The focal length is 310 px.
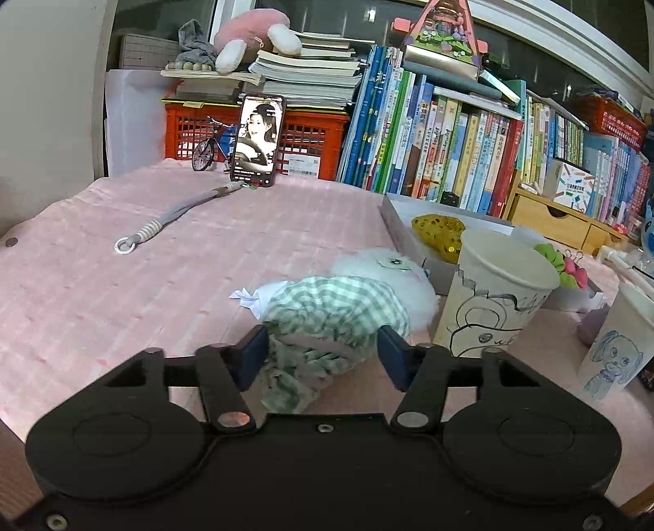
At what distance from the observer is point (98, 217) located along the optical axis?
0.303 metres

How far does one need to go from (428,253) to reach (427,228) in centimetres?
3.4

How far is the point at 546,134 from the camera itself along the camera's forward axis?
519 millimetres

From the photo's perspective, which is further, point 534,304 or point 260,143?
point 260,143

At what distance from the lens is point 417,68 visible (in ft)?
1.576

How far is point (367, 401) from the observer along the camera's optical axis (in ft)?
0.536

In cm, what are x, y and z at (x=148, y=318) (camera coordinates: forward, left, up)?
(18.7, 12.5, -4.3)

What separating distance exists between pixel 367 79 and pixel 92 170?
1.646 feet

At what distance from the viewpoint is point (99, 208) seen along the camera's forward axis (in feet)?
1.056

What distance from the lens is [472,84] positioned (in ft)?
1.572

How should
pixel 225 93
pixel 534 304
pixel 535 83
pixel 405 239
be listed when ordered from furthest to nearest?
pixel 535 83
pixel 225 93
pixel 405 239
pixel 534 304

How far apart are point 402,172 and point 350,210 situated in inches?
7.92

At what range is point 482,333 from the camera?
170 millimetres

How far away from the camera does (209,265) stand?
26.0 centimetres

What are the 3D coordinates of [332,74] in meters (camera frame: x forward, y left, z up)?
(0.463, -0.013, 0.318)

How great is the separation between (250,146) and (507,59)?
0.741 metres

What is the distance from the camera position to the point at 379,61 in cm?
46.4

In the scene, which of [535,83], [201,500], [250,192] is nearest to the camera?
[201,500]

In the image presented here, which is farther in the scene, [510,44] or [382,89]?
[510,44]

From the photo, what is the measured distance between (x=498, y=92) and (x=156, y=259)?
639mm

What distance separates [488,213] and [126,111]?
29.54 inches

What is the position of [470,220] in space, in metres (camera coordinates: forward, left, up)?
(0.464, -0.240, 0.062)

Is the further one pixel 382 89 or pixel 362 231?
pixel 382 89
